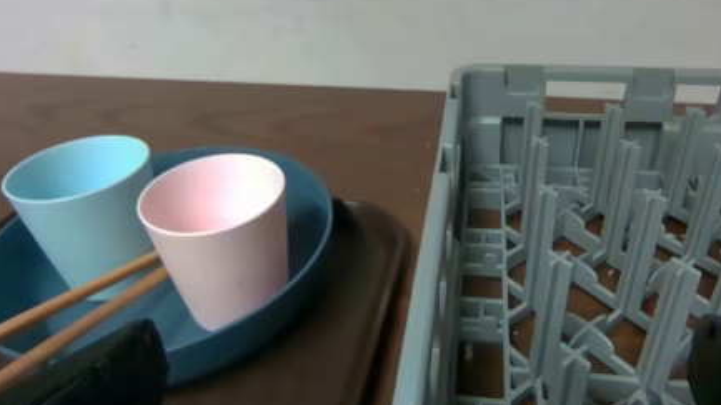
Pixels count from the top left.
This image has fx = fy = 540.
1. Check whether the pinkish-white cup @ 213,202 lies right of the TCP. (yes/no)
No
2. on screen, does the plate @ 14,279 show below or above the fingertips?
The plate @ 14,279 appears above the fingertips in the shot.
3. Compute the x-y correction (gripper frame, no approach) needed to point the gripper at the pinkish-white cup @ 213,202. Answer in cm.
Move 11.8cm left and 7.8cm down.
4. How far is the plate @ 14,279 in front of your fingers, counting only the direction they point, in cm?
I'd say 18.0cm.
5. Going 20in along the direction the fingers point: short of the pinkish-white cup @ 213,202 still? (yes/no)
No
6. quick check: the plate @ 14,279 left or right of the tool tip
Looks like left.
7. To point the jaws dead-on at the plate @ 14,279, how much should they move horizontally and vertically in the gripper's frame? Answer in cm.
It's 23.2cm left and 11.6cm down.
